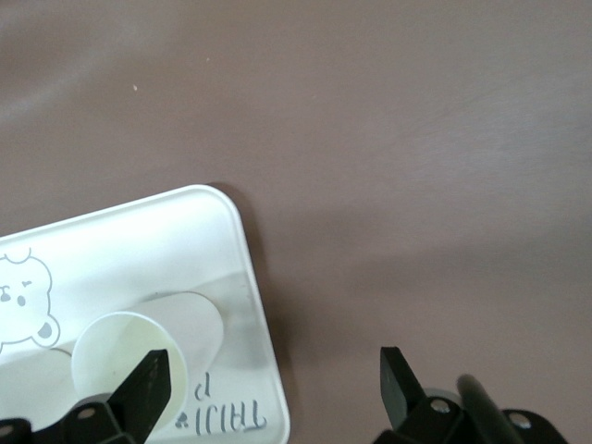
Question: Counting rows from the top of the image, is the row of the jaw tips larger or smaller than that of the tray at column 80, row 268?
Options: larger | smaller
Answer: larger

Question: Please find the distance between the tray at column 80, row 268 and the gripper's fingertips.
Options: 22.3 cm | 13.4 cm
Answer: 22.3 cm

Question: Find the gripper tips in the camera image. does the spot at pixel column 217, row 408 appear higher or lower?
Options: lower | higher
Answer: lower

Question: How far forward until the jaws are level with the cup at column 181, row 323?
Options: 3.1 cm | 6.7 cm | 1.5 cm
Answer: 6.7 cm

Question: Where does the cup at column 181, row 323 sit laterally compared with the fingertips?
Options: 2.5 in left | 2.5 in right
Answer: 2.5 in left

